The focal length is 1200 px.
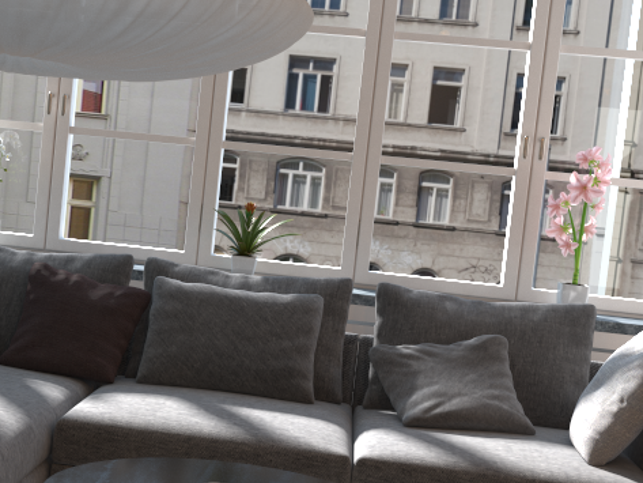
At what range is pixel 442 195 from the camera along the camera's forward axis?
58.8m

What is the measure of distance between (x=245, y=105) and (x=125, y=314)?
189 ft

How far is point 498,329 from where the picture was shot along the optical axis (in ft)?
15.0

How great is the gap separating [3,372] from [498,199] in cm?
5465

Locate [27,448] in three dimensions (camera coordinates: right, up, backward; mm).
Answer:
(-880, -621, -3530)

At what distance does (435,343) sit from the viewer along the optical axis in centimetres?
455

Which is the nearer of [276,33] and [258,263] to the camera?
[276,33]

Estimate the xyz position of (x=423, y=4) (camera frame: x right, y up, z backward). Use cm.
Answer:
(485, 1143, -5934)

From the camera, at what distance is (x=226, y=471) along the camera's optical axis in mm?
3063

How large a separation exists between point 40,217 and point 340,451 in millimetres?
2124

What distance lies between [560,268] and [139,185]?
2116cm

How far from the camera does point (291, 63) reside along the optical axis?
61.0 metres

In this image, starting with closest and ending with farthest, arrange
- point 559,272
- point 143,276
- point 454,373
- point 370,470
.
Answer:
point 370,470
point 454,373
point 143,276
point 559,272

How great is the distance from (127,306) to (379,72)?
155 centimetres

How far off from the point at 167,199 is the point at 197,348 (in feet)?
188

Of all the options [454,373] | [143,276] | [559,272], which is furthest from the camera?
[559,272]

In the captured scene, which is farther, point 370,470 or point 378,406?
point 378,406

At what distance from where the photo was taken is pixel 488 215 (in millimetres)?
58121

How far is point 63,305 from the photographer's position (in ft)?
14.7

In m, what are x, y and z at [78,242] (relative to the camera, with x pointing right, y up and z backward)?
(-1.08, -0.01, -5.28)

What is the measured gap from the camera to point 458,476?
3.75 m

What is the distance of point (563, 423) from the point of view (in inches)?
178

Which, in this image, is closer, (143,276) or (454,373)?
(454,373)
